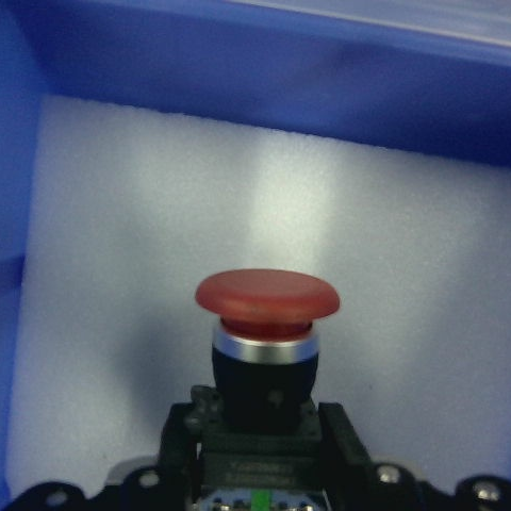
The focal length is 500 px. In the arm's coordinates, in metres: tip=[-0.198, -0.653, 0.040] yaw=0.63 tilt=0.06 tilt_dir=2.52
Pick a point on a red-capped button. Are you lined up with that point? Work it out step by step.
Red-capped button: pixel (263, 303)
Spot straight below the gripper: (255, 433)
Error right in the image ≈ 0.001 m
Error up in the image ≈ 0.046 m
Image right, in the arm's axes = (cos(yaw), sin(yaw)) = (cos(0.63), sin(0.63)) = (0.808, 0.589)
Image up, in the arm's axes = (-sin(yaw), cos(yaw)) = (-0.589, 0.808)
Move = error right × image right + error up × image up = 0.001 × (0.808, 0.589) + 0.046 × (-0.589, 0.808) = (-0.026, 0.038) m
Target = tip + move = (-0.198, -0.653) + (-0.026, 0.038) = (-0.224, -0.615) m
Distance to move = √((-0.026)² + 0.038²) = 0.046 m
Lined up (within 0.02 m)? 0.046 ≥ 0.02, so no
